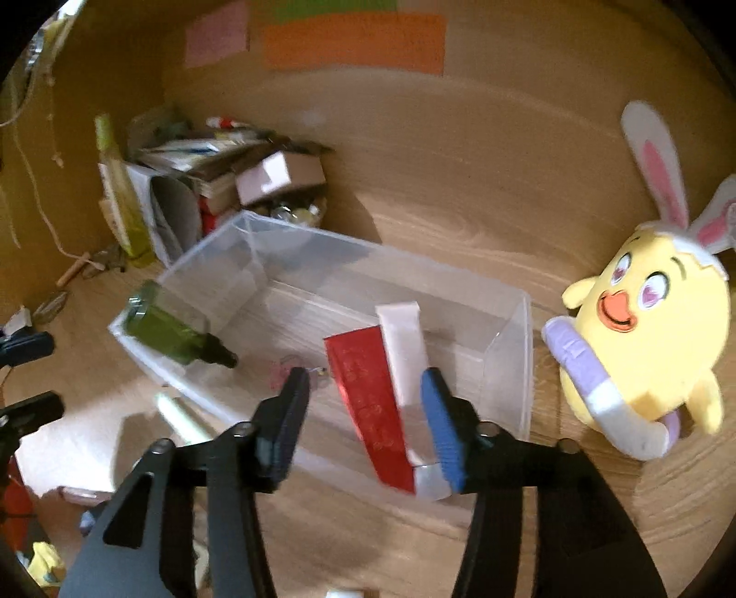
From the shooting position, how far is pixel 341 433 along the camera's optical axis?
7.21 inches

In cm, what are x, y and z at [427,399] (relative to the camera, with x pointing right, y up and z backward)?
(2.5, -3.7, -10.6)

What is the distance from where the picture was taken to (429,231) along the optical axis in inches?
11.61

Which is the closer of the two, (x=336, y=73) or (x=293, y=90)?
(x=336, y=73)

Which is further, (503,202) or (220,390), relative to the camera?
(503,202)

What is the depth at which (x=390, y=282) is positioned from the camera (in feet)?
0.743

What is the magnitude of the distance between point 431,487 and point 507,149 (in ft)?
0.890

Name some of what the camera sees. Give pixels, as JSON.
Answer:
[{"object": "green glass bottle", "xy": [169, 329]}]

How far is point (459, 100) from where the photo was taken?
0.630ft

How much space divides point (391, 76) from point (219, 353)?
283 mm

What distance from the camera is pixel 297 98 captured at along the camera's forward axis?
0.822ft

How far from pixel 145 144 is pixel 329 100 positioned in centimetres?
28.7

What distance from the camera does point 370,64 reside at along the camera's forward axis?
199mm

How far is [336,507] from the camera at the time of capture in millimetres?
147

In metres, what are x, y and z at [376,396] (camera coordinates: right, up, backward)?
(0.009, -0.061, -0.184)

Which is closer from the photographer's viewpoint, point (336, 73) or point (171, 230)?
point (336, 73)

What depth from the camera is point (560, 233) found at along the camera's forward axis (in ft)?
0.733

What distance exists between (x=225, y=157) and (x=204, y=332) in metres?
0.184
